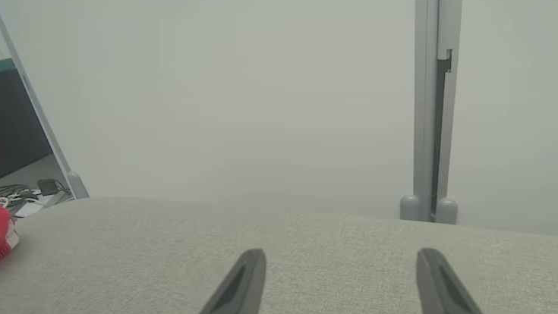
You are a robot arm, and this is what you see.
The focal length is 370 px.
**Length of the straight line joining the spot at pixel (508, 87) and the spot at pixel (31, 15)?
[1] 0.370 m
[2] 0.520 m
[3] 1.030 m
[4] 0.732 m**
3

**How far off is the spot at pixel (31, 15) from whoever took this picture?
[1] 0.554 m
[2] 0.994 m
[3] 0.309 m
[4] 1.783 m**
2

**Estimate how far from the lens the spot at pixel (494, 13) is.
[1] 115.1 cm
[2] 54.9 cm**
2

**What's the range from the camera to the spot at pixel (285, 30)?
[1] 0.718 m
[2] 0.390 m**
1

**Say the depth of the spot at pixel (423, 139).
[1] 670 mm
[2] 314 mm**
1

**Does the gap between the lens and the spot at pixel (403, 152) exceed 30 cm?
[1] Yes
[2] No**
1

